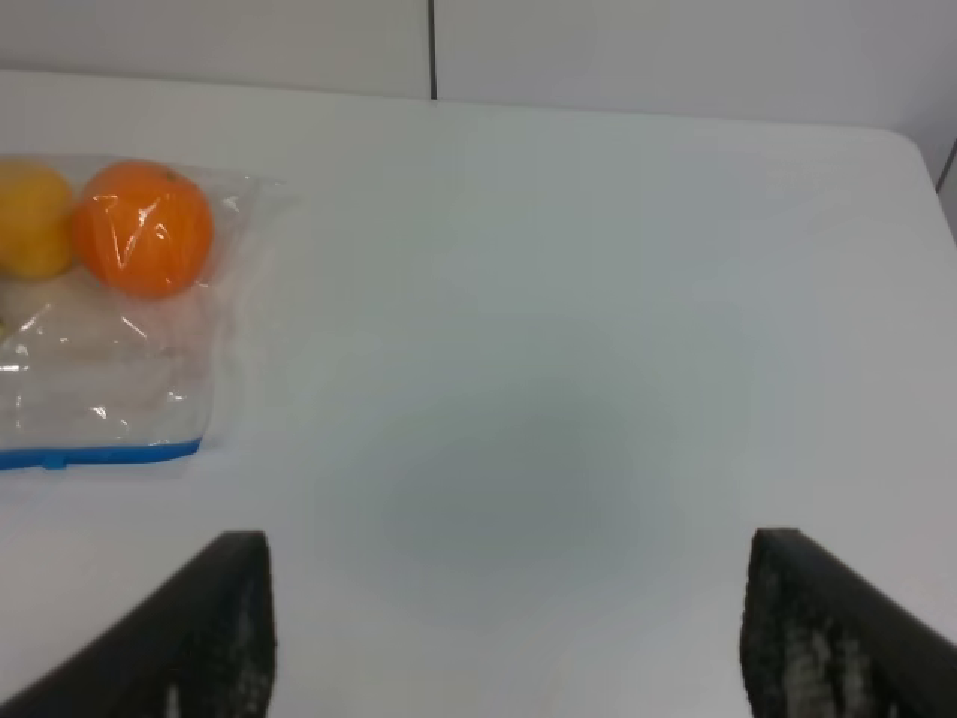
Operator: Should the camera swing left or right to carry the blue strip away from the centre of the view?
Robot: Right
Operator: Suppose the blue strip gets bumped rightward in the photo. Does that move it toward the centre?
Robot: Yes
